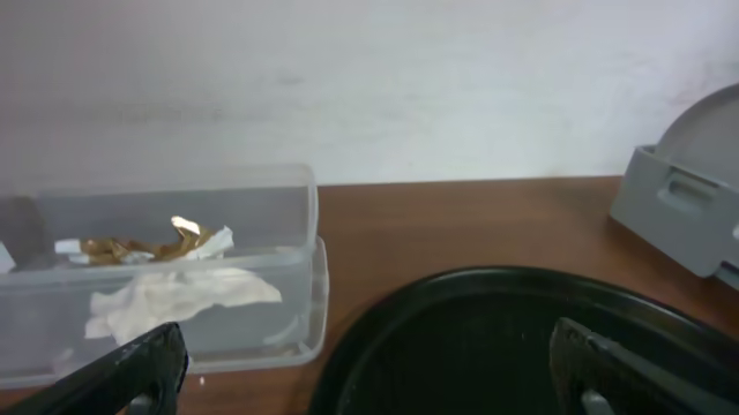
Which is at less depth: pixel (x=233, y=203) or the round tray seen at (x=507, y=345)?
The round tray seen at (x=507, y=345)
